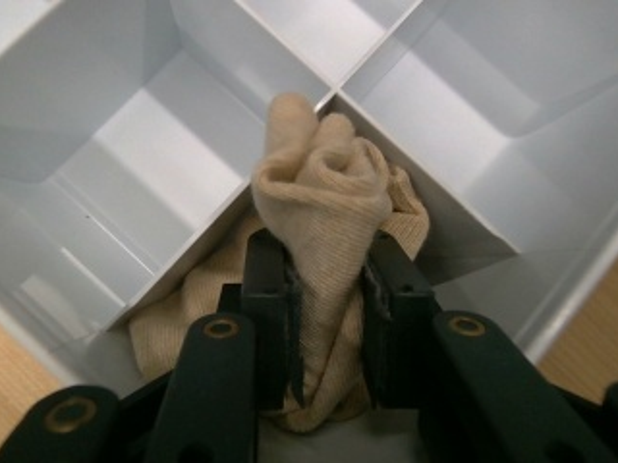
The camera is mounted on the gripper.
Any organiser tray in view? Answer in JSON. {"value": true}
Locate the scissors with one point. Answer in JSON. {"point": null}
Quick sanity check: the spot at (396, 45) more than 3 inches out from the camera? Answer in JSON. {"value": true}
